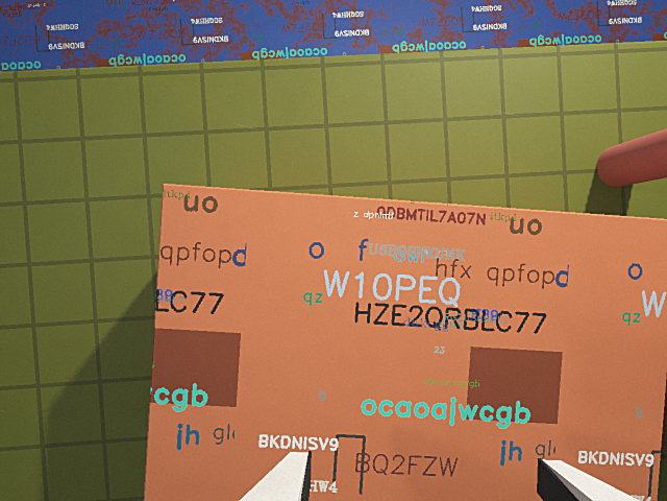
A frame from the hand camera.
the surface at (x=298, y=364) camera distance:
21 centimetres.
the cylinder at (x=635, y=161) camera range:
27 centimetres.
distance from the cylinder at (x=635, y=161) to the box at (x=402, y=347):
20 centimetres.
